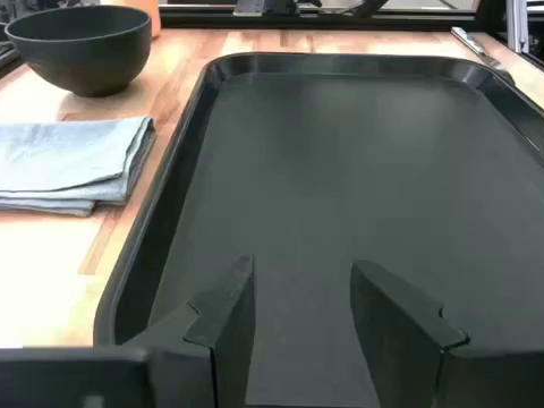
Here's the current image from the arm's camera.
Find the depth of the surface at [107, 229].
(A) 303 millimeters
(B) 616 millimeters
A
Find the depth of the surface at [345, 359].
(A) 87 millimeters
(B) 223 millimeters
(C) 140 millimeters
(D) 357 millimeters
B
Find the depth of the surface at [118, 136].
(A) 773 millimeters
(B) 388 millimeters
B
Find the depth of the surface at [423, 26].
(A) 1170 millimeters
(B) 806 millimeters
B
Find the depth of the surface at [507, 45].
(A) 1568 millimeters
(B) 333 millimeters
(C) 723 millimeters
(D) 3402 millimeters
C
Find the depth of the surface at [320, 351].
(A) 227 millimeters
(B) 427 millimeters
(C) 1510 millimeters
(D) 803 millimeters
A
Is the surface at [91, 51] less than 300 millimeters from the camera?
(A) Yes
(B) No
B
